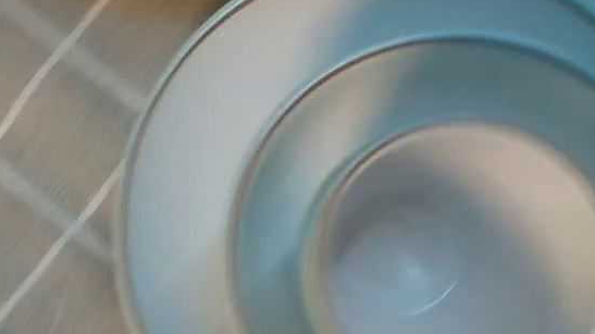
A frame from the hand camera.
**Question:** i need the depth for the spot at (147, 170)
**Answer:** 11.2 inches.

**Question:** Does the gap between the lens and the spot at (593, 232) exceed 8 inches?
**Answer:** Yes.

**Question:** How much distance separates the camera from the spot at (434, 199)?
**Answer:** 11.8 inches.

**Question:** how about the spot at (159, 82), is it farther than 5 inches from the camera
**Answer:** Yes.

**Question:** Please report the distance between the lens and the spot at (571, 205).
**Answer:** 11.8 inches.

